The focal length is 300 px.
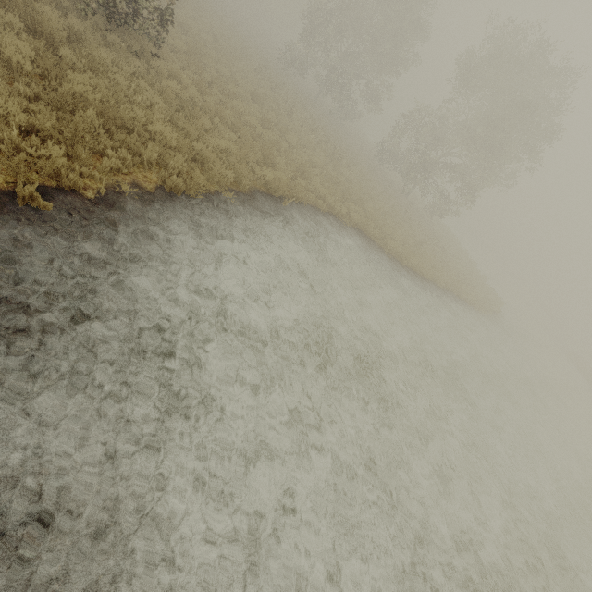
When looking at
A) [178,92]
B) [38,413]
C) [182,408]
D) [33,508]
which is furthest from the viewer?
[178,92]

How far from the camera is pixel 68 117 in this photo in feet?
19.7

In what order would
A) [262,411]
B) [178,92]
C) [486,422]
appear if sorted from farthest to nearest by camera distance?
[486,422] → [178,92] → [262,411]

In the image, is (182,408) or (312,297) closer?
(182,408)

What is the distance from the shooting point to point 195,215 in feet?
23.5

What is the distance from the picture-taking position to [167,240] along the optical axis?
607 cm

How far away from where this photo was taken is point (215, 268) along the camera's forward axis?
6523 mm

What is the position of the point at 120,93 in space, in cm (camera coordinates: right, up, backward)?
(-448, 516, -756)

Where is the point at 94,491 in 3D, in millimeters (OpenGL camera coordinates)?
(-2165, -2105, -3186)

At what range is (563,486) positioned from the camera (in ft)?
37.7

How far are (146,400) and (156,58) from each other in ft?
41.0

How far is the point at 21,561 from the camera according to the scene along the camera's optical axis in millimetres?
2623

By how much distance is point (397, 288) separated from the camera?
43.3ft

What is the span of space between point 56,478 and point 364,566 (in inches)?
176

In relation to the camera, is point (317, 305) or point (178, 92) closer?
point (317, 305)

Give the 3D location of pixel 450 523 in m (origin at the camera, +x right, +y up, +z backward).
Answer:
(3.32, -4.87, -6.35)

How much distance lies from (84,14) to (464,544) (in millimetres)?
17248

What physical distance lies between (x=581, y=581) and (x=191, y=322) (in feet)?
41.3

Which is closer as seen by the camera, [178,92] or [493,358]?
[178,92]

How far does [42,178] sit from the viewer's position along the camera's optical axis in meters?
4.99

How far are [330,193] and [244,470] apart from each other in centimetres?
1217

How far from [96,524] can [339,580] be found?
337 centimetres

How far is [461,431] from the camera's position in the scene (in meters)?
9.05
